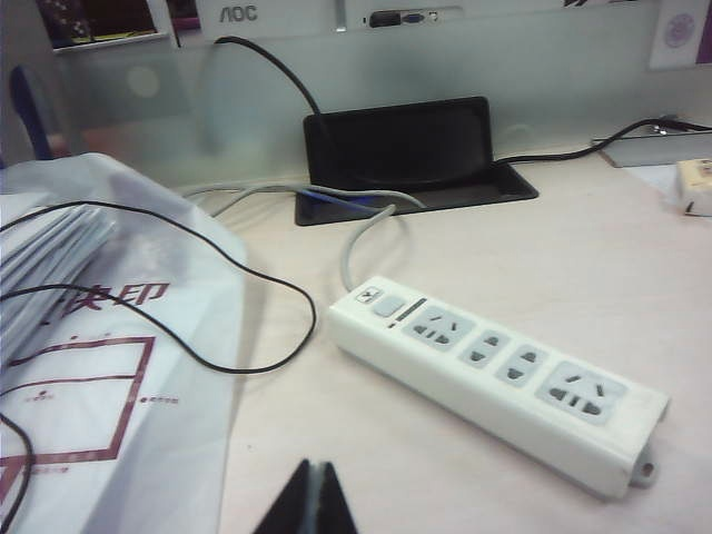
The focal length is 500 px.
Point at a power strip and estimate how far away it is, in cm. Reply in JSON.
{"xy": [584, 419], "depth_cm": 23.9}
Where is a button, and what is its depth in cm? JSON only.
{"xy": [389, 305], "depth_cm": 33.2}
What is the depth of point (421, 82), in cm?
61.3
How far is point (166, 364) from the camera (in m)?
0.32
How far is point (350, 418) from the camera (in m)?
0.30
